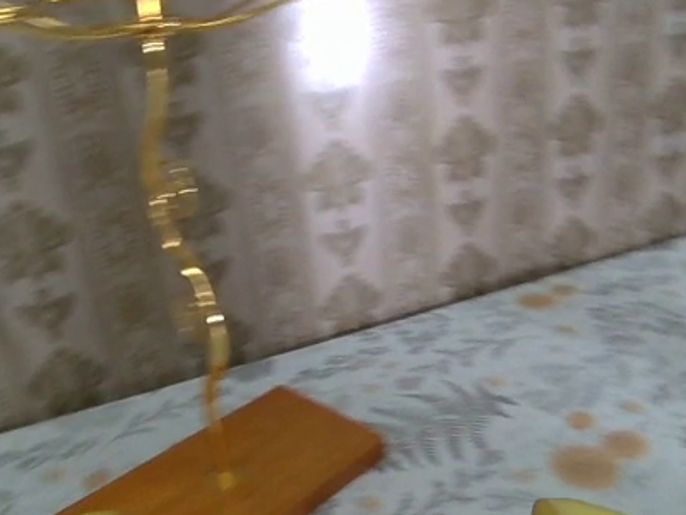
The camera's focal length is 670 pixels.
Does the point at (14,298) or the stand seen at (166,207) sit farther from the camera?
Of the point at (14,298) and the stand seen at (166,207), the one farther from the camera is the point at (14,298).
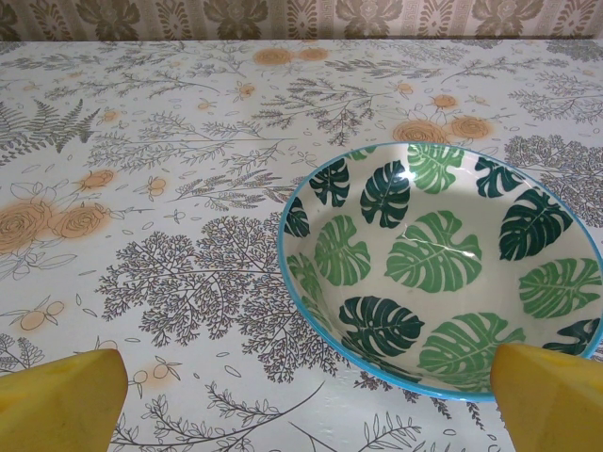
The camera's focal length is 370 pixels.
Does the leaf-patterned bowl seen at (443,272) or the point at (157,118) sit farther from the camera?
Of the leaf-patterned bowl seen at (443,272) and the point at (157,118), the one farther from the camera is the point at (157,118).
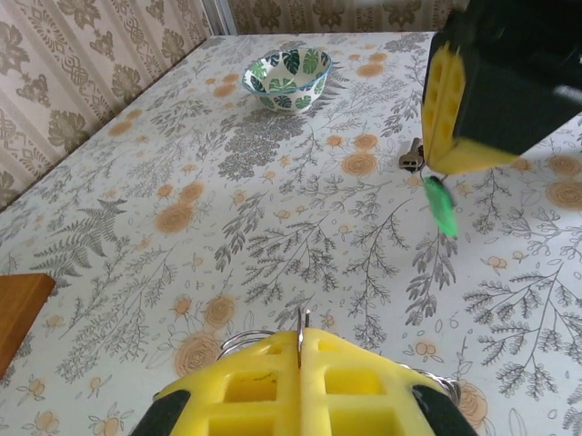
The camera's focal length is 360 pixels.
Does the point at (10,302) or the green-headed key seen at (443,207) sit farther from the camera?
Of the point at (10,302) and the green-headed key seen at (443,207), the one farther from the camera is the point at (10,302).
